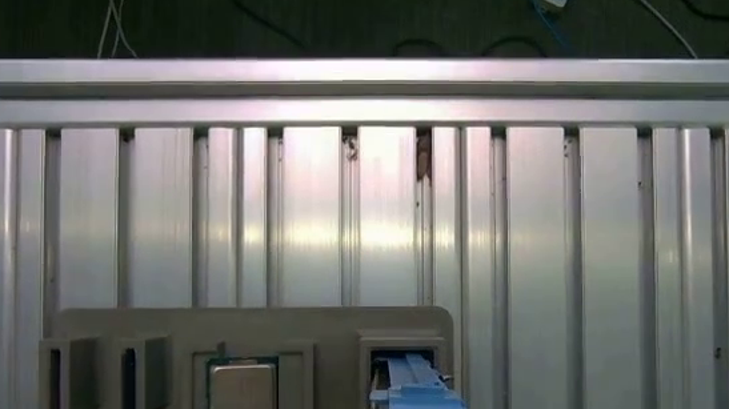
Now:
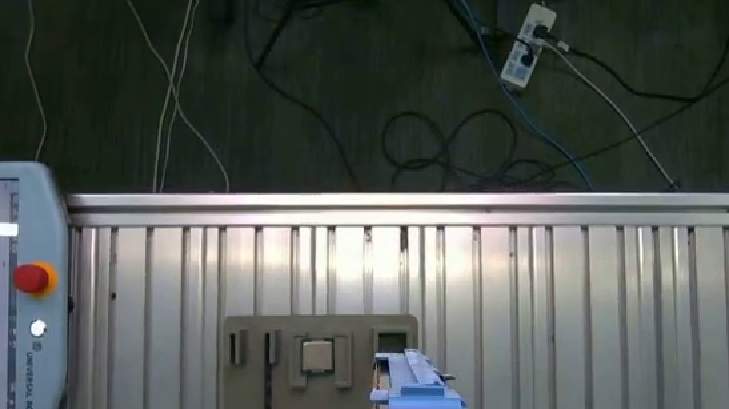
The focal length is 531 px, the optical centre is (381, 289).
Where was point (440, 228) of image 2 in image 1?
[498, 130]
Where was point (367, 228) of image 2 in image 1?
[348, 130]
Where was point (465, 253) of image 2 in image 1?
[548, 181]
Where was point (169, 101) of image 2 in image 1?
[110, 25]
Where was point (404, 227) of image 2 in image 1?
[424, 127]
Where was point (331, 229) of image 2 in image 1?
[274, 133]
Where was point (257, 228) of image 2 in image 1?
[124, 130]
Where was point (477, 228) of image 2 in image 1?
[573, 130]
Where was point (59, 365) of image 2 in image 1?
out of view
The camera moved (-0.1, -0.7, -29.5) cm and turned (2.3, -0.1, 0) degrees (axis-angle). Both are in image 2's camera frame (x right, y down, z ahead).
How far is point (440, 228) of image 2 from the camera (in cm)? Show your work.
Same point in image 1: (498, 130)
Lens distortion: small
Without the rotation = (498, 130) rotated by (-2.3, 0.1, 0) degrees = (498, 153)
Shift in y = 153 - 228 = -75 px
Pixels from centre = 153 - 289 = -136 px
Depth = (focal length * move down - pixels from centre * move ahead) / shift = (531 * (-0.7) - (-136) * (-29.5)) / (-75) = (-371.7 - 4012) / (-75) = -4383.7 / (-75) = 58.4 cm
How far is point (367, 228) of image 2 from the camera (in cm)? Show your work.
Same point in image 1: (348, 130)
Lens distortion: small
Without the rotation = (348, 130) rotated by (-2.3, 0.1, 0) degrees = (349, 153)
Shift in y = 153 - 228 = -75 px
Pixels from centre = 153 - 289 = -136 px
Depth = (focal length * move down - pixels from centre * move ahead) / shift = (531 * (-0.7) - (-136) * (-29.5)) / (-75) = (-371.7 - 4012) / (-75) = -4383.7 / (-75) = 58.4 cm
